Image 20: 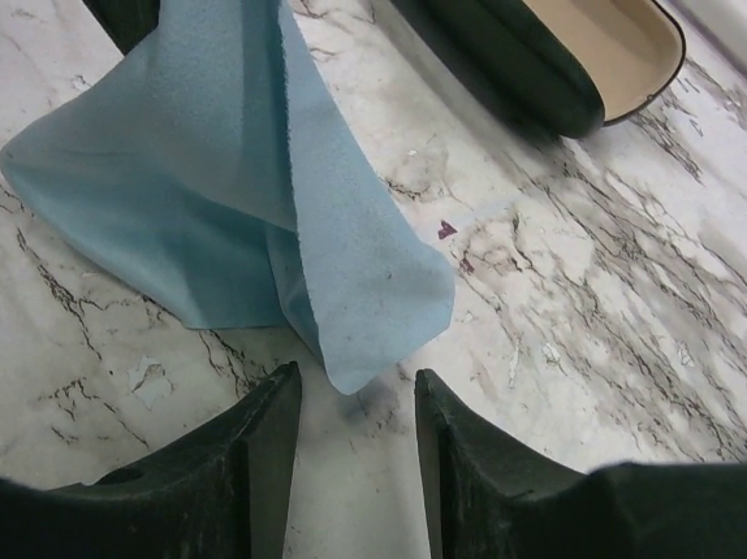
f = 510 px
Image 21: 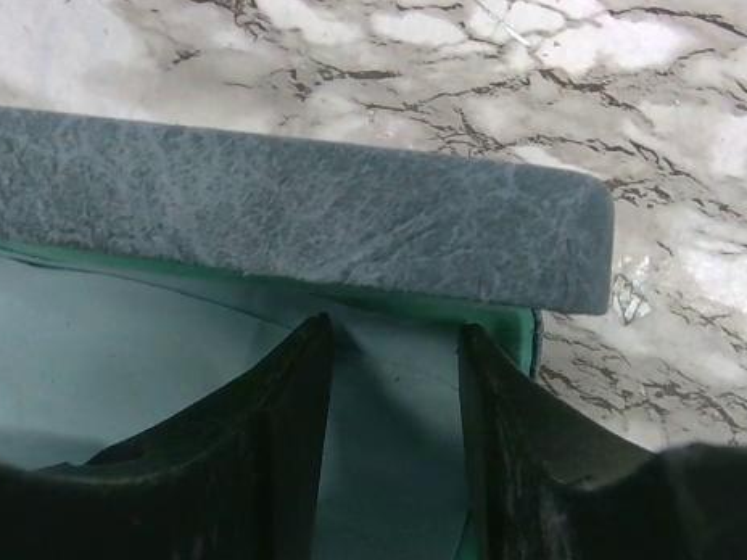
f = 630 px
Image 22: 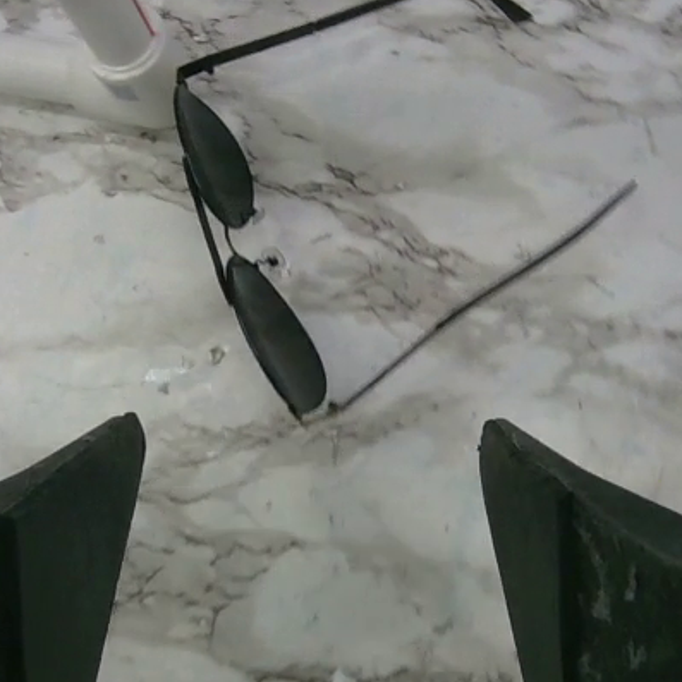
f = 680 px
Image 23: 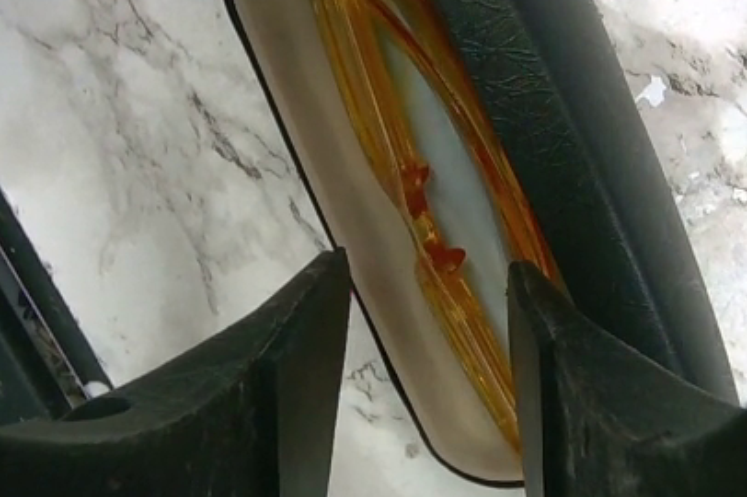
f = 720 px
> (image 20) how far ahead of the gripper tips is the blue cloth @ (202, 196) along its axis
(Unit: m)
About 0.014 m, forward only.
